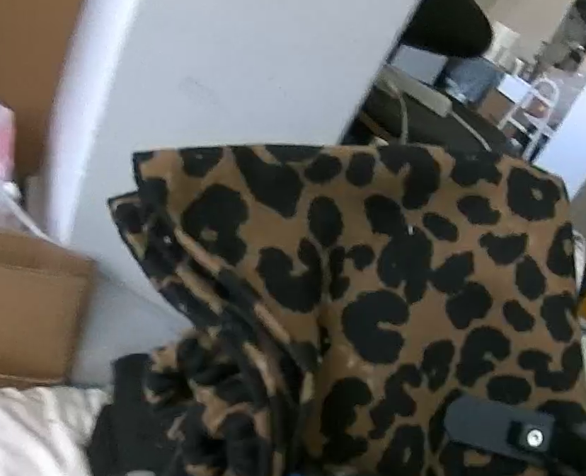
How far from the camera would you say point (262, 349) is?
About 0.115 m.

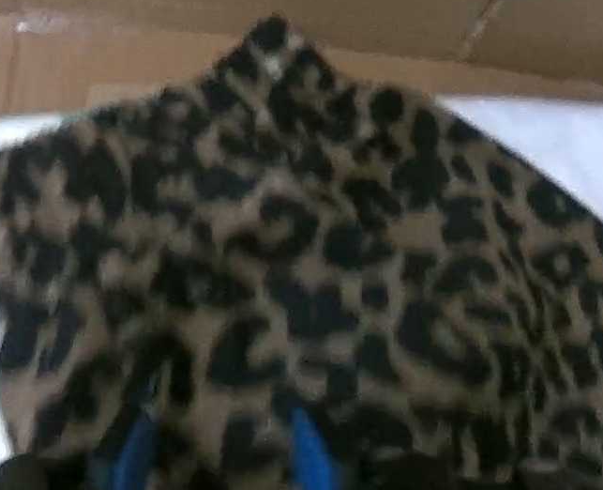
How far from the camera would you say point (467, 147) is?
About 0.241 m.

